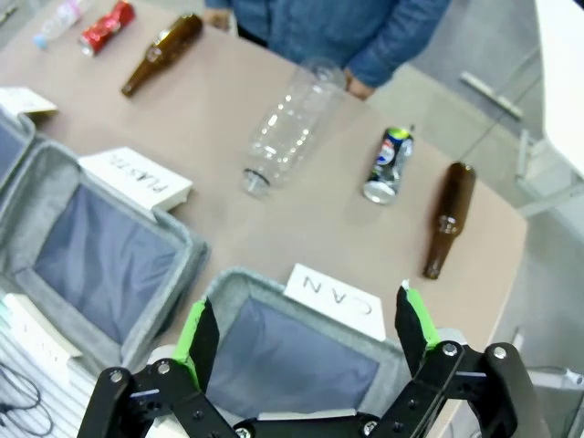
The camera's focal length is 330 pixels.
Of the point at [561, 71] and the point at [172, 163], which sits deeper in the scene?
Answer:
the point at [561, 71]
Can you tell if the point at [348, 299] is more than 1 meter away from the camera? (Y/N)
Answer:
N
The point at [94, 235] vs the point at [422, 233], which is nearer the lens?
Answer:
the point at [94, 235]
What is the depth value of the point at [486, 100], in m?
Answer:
~1.832 meters
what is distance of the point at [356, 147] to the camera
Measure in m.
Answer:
~0.523 meters
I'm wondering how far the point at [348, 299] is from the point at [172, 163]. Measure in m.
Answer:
~0.321 meters
